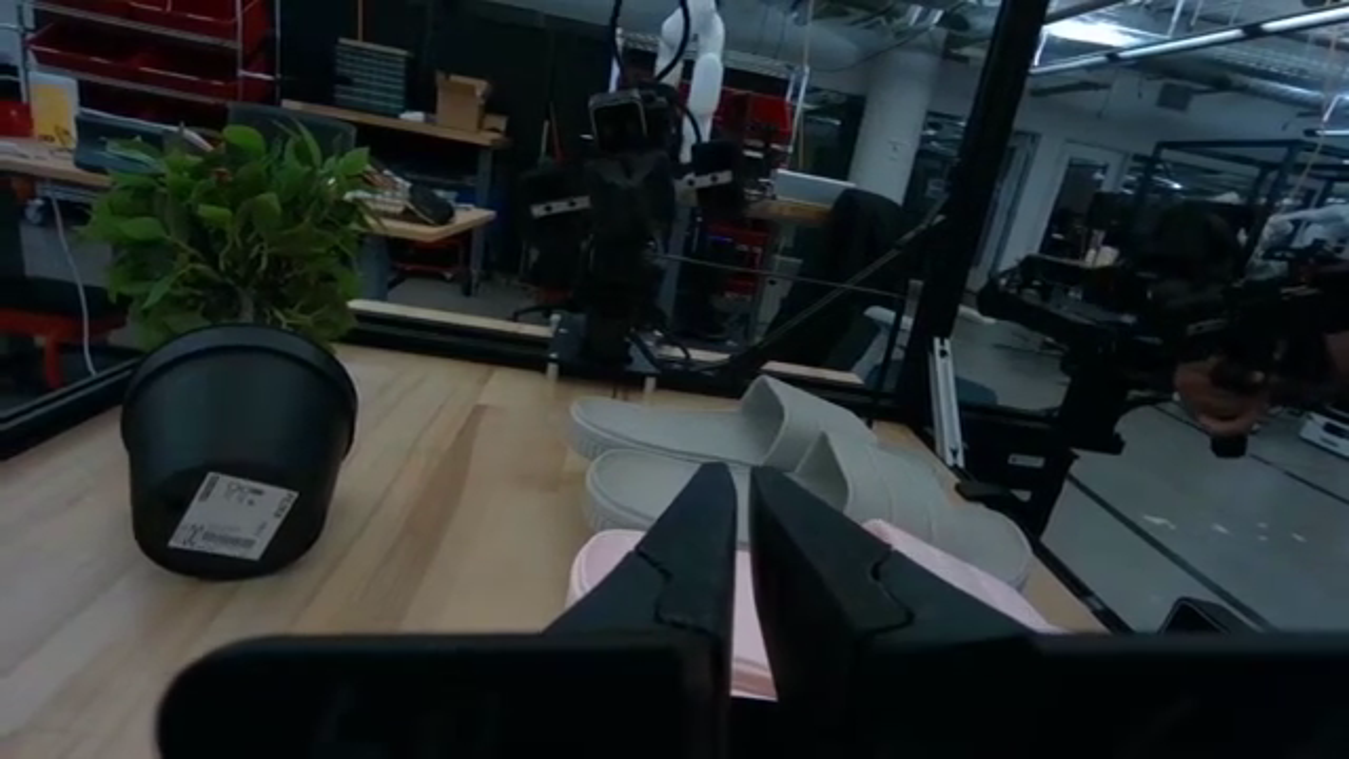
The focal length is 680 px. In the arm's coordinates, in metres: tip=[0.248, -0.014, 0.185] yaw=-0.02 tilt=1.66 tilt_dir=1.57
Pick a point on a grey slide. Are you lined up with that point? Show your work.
Grey slide: at (877, 483)
Where the gripper would land if lowered vertically: below the image
Offset right in the image: about 0.116 m
Offset up in the image: about 0.248 m
Image right, in the arm's axes = (cos(yaw), sin(yaw)) = (cos(-0.02), sin(-0.02)) = (1.000, -0.020)
Image up, in the arm's axes = (-sin(yaw), cos(yaw)) = (0.020, 1.000)
Move = offset right * image right + offset up * image up = 0.116 * (1.000, -0.020) + 0.248 * (0.020, 1.000) = (0.121, 0.246) m
Goal = tip + move = (0.248, -0.014) + (0.121, 0.246) = (0.369, 0.232) m
Distance to move = sqrt(0.121^2 + 0.246^2) = 0.274 m
Lined up (within 0.02 m)? 0.274 >= 0.02, so no
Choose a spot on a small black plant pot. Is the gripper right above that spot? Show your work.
Small black plant pot: at (241, 393)
Where the gripper would land if lowered vertically: below the image
Offset right in the image: about -0.226 m
Offset up in the image: about 0.240 m
Image right, in the arm's axes = (cos(yaw), sin(yaw)) = (cos(-0.02), sin(-0.02)) = (1.000, -0.020)
Image up, in the arm's axes = (-sin(yaw), cos(yaw)) = (0.020, 1.000)
Move = offset right * image right + offset up * image up = -0.226 * (1.000, -0.020) + 0.240 * (0.020, 1.000) = (-0.221, 0.245) m
Goal = tip + move = (0.248, -0.014) + (-0.221, 0.245) = (0.027, 0.231) m
Distance to move = sqrt((-0.221)^2 + 0.245^2) = 0.330 m
Lined up (within 0.02 m)? 0.330 >= 0.02, so no
